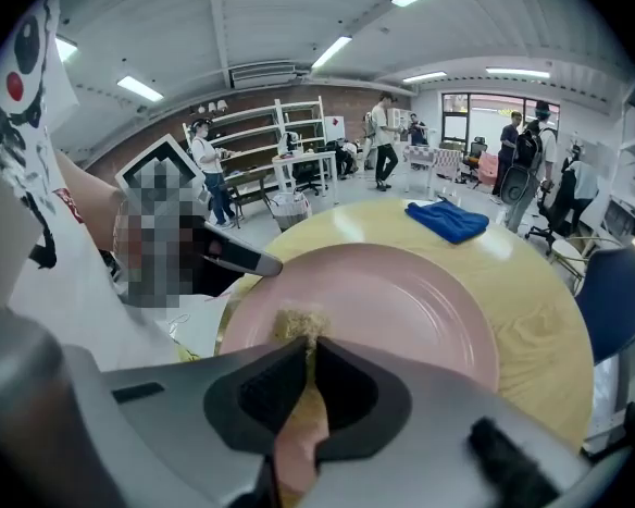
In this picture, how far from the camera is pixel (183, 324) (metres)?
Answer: 0.99
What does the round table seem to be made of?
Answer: Light-coloured wood
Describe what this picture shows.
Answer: A gripper reaches over a pink plate on a round table, with a folded blue cloth nearby and several people standing around a large room with shelves and desks behind.
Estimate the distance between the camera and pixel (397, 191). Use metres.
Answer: 2.68
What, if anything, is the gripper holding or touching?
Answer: It seems to be holding a small tan, rough-textured object between its black jaws, over the plate.
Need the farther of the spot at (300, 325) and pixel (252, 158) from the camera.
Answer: pixel (252, 158)
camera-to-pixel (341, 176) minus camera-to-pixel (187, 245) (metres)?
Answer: 3.59
